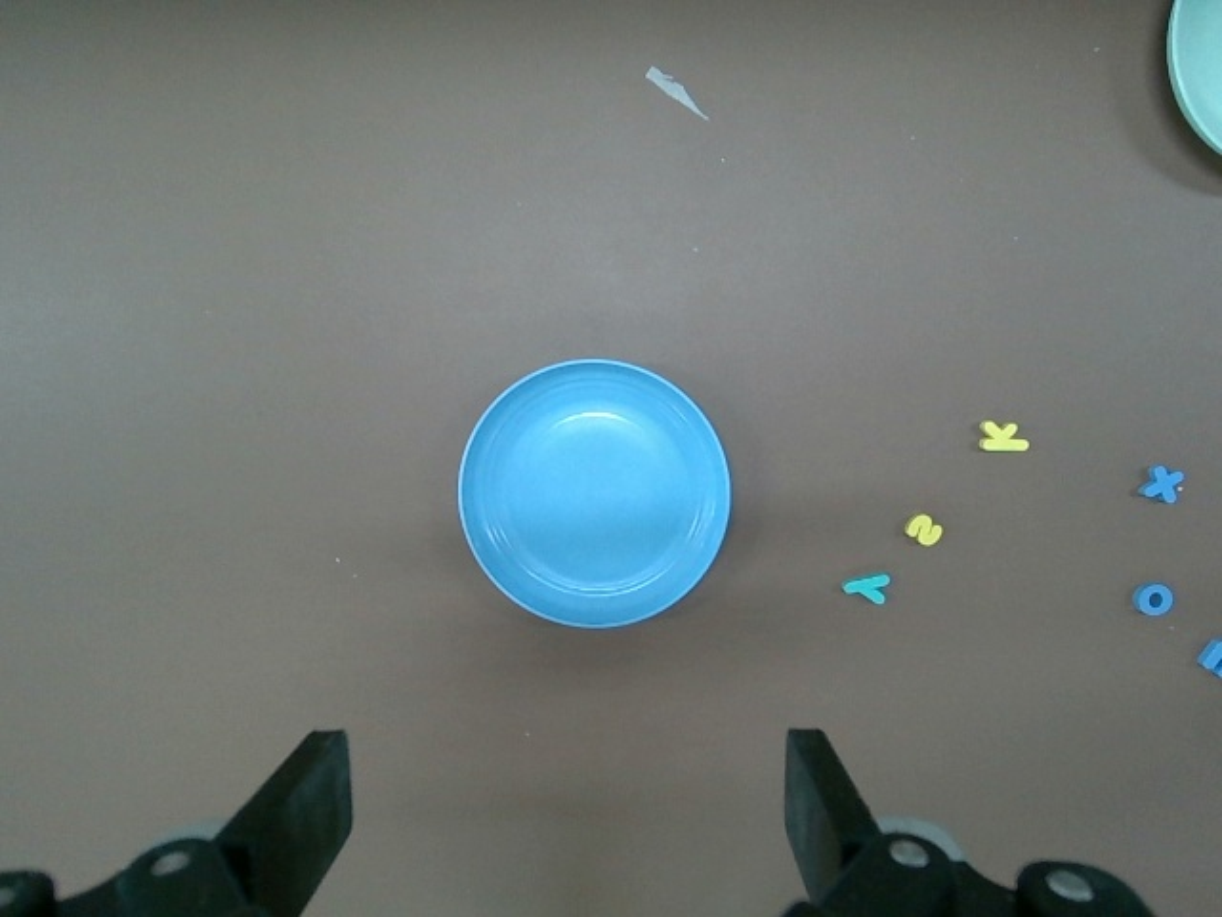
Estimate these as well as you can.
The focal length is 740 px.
Is the blue plate at x=596, y=472's width under 0.1 m?
Answer:
No
